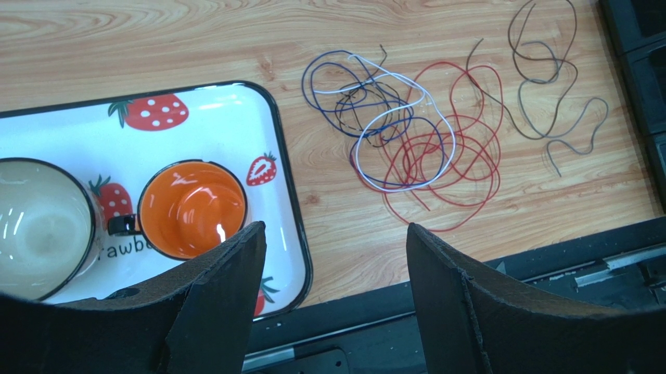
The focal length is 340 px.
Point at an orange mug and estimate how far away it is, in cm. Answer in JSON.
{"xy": [191, 209], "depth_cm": 35.3}
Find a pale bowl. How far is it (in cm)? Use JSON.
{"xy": [39, 226], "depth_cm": 33.1}
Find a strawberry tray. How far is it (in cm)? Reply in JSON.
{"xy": [227, 117], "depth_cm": 39.0}
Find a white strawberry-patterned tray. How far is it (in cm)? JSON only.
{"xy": [291, 195], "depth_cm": 38.0}
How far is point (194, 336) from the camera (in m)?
0.075
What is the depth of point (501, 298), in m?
0.071
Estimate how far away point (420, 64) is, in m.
0.449
